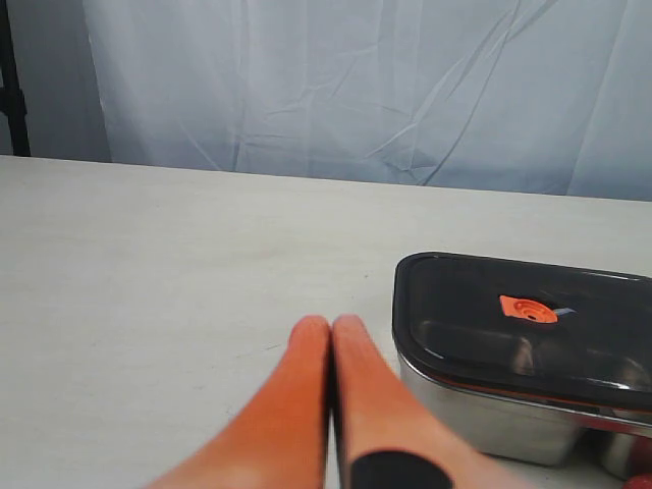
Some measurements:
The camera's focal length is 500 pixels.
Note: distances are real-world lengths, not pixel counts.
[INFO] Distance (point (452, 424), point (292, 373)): 10.2 in
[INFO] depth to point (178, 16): 25.5 in
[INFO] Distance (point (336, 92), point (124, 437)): 19.8 in
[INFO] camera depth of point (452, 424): 12.3 in
